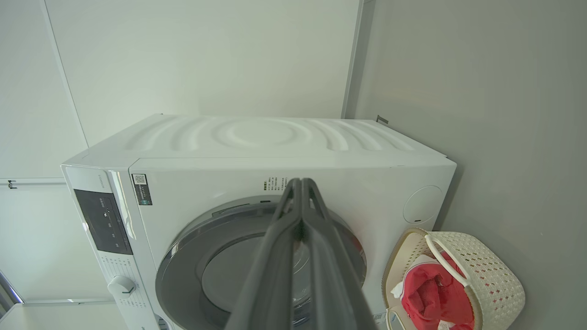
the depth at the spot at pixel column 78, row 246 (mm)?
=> 1042
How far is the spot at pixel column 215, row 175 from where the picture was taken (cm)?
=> 43.4
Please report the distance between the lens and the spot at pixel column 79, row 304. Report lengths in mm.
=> 1149
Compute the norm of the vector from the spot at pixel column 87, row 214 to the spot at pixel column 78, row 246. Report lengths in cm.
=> 89.1
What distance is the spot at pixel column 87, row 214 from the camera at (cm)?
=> 44.6
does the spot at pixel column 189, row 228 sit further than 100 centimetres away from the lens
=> no
